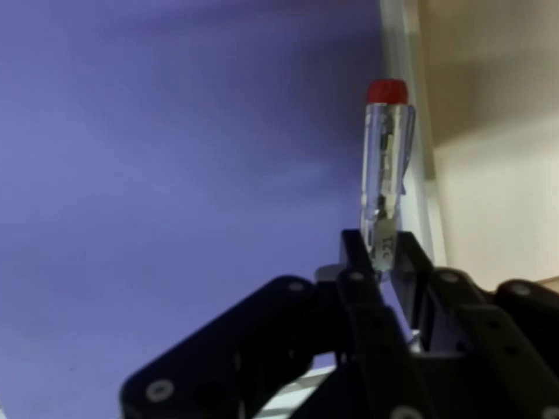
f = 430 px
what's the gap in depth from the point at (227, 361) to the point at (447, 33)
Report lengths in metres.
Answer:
0.110 m
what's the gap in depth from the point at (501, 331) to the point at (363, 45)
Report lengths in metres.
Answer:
0.112 m
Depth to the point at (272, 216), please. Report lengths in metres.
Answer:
0.239 m
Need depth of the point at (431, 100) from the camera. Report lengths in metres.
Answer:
0.214 m
